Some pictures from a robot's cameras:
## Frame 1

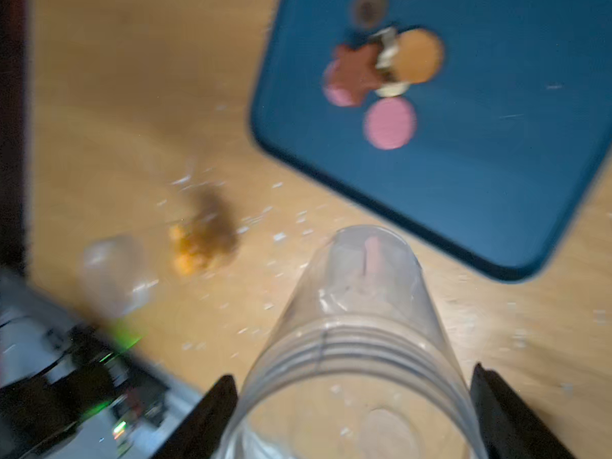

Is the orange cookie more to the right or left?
Right.
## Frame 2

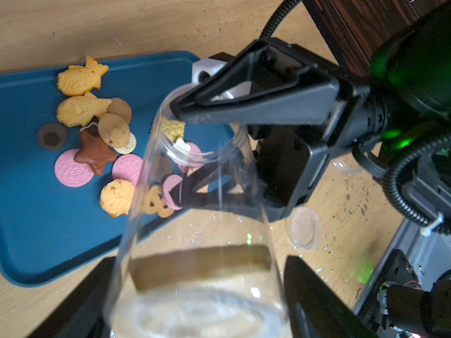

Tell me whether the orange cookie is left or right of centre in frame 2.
Left.
